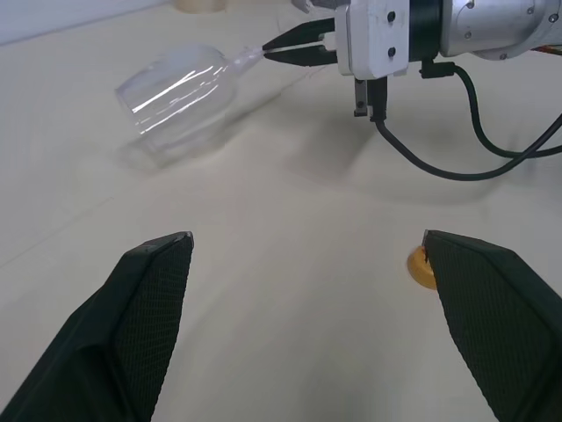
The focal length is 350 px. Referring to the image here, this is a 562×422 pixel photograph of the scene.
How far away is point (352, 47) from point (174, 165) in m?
0.179

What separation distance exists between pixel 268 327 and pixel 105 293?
14.6cm

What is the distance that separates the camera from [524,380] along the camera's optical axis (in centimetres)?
6.2

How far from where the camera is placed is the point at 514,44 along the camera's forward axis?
23.3 cm

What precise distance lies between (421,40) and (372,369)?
0.213m

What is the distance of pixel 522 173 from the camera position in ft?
0.986

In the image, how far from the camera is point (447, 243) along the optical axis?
0.090 m

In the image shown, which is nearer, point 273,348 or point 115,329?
point 115,329

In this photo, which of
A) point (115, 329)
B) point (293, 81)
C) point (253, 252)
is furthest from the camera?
point (293, 81)

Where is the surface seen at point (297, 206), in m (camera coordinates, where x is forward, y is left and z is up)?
(0.277, -0.013, 0.005)

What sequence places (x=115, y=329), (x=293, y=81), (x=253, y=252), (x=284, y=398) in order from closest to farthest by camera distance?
(x=115, y=329) < (x=284, y=398) < (x=253, y=252) < (x=293, y=81)

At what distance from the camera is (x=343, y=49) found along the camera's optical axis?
8.46 inches

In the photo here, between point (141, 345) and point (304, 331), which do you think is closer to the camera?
point (141, 345)

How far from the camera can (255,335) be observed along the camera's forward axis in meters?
0.195

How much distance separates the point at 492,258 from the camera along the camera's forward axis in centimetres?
7.3

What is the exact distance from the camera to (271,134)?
0.344m

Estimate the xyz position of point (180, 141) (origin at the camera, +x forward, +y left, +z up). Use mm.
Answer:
(328, 95, 68)

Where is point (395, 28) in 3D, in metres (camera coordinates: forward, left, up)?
(0.210, -0.070, 0.113)

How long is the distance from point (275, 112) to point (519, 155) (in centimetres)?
23.3

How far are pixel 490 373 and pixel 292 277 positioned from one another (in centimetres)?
15.7

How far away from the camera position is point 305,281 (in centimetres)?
22.3

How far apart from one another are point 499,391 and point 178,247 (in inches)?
3.11

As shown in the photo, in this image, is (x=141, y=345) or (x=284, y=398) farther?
(x=284, y=398)
